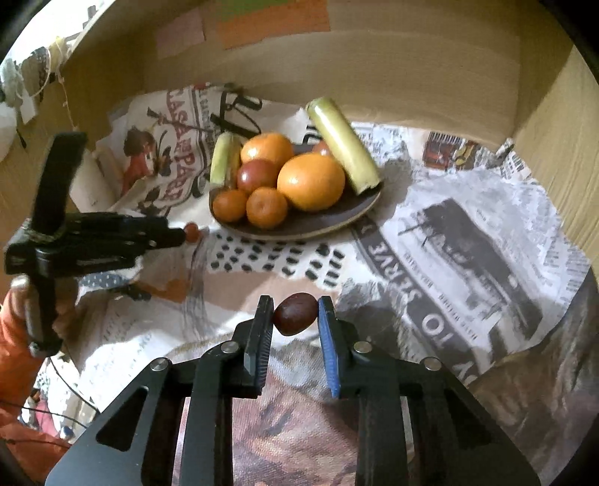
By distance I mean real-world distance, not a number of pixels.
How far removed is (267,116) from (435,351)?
37.3cm

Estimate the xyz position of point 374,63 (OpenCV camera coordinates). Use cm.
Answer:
(12.5, -28.4, 25.4)

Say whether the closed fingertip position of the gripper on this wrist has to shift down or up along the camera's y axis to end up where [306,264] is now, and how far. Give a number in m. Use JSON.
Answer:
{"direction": "up", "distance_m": 0.023}

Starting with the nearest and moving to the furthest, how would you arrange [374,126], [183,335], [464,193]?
[183,335] < [464,193] < [374,126]

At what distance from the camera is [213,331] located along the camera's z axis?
0.153 meters

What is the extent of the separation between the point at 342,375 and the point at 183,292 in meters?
0.160

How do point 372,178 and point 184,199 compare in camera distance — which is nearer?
point 372,178

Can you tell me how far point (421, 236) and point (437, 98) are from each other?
10.01 inches

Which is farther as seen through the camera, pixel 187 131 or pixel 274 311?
pixel 187 131

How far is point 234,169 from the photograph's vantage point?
0.239 metres

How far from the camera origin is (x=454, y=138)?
28.0 cm

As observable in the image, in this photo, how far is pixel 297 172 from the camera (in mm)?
199

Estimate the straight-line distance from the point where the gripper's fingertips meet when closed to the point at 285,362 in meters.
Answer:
0.035

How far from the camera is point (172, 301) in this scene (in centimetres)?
17.4

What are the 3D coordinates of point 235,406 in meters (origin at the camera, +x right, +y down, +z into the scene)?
(-0.034, 0.095, 0.111)

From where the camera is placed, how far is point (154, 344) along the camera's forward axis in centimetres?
14.4

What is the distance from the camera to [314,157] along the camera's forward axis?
20.3 centimetres

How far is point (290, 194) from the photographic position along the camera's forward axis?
203 millimetres

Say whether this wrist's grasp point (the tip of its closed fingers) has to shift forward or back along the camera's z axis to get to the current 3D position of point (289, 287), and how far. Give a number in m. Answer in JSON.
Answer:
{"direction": "forward", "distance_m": 0.043}

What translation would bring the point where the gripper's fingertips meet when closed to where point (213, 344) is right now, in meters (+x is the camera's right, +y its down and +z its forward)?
(-0.057, 0.032, 0.016)

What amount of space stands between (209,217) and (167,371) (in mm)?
218

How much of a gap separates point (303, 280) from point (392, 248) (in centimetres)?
8.4

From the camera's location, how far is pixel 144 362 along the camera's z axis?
0.132m

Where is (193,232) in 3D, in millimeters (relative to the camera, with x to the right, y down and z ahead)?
(-105, -16, 227)

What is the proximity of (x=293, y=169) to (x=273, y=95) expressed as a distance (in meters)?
0.257

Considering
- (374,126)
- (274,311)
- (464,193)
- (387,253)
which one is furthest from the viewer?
(374,126)
